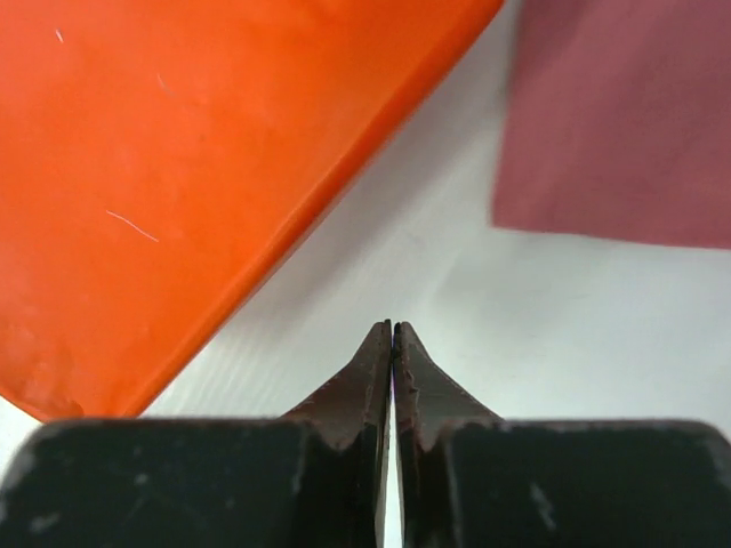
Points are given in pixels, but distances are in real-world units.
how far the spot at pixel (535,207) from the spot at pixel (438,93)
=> about 0.050 m
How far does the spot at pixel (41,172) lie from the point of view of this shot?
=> about 0.121 m
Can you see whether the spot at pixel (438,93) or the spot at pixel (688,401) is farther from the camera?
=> the spot at pixel (688,401)
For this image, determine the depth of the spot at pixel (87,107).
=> about 0.114 m
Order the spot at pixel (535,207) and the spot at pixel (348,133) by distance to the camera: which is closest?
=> the spot at pixel (348,133)
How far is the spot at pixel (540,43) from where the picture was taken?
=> about 0.146 m
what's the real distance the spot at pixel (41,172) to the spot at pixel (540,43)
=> about 0.140 m
